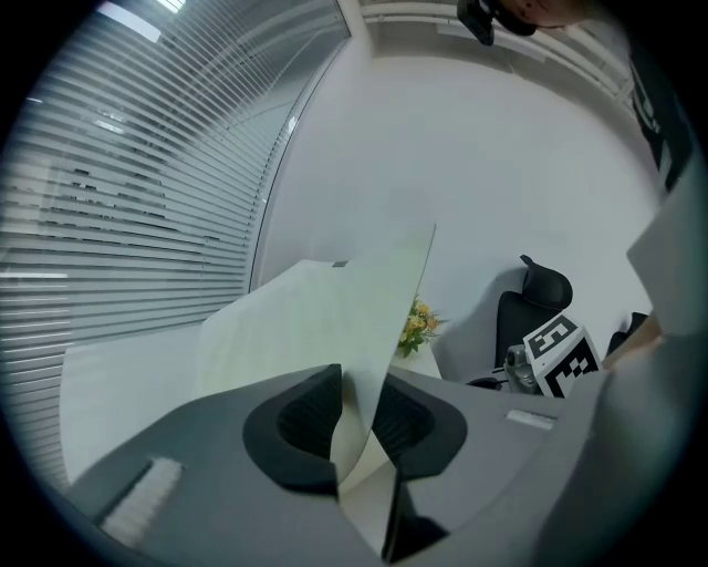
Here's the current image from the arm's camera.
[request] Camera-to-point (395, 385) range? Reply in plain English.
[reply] Relative to the camera, point (395, 385) sits at a depth of 7.5 cm.
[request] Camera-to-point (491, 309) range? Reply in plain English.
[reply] Relative to the camera, point (491, 309) sits at a depth of 54.1 cm.
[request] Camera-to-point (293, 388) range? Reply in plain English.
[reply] Relative to the camera, point (293, 388) sits at a depth of 7.2 cm.
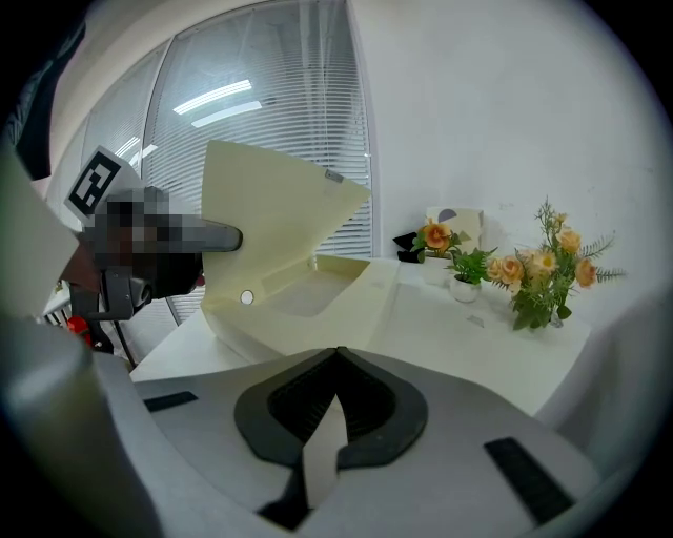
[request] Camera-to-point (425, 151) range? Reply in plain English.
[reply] Relative to the camera, point (425, 151) sits at a depth of 49.9 cm.
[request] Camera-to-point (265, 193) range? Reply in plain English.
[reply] Relative to the camera, point (265, 193) sits at a depth of 15.2 cm.
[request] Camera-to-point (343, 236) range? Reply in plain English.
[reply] Relative to the camera, point (343, 236) sits at a depth of 61.2 cm.
